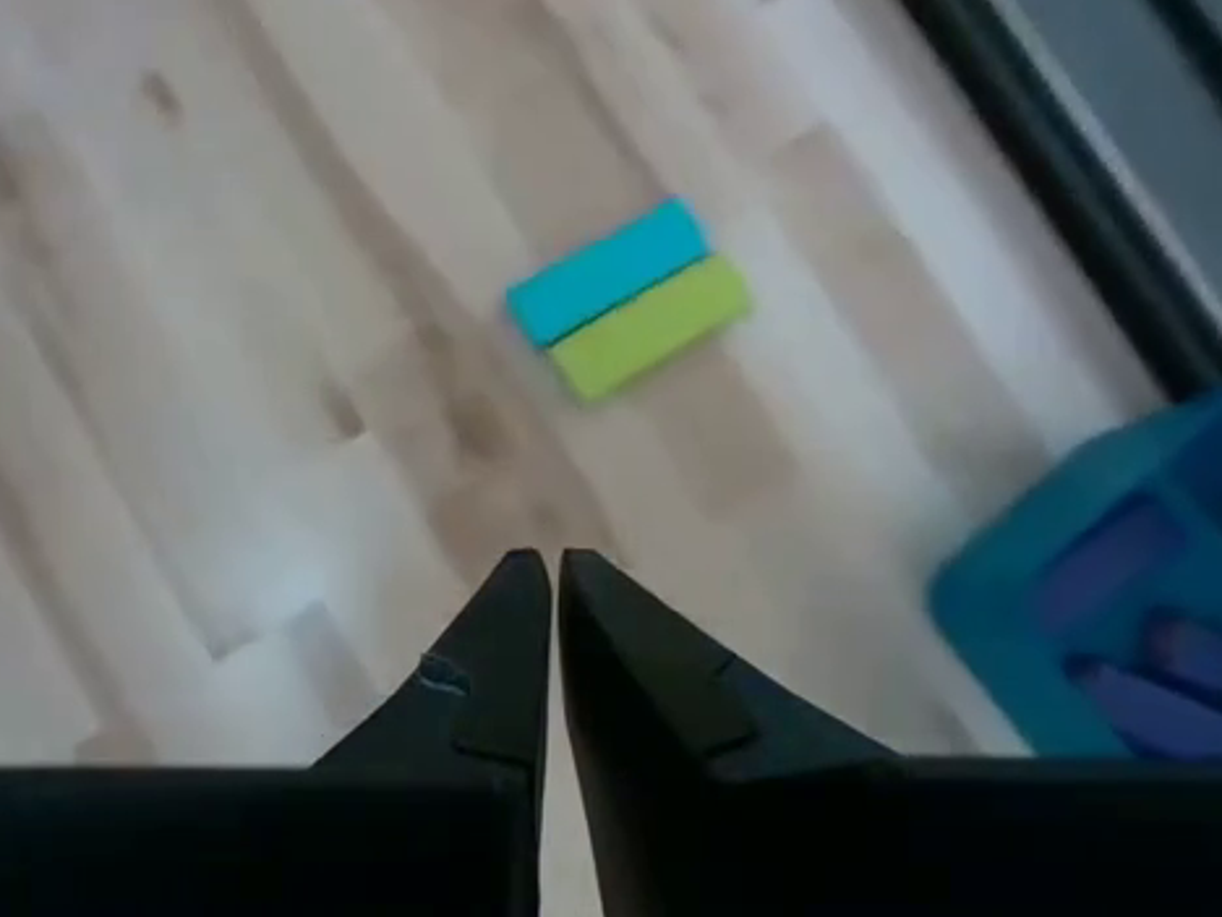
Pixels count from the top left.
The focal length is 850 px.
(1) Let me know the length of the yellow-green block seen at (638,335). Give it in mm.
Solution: about 76 mm
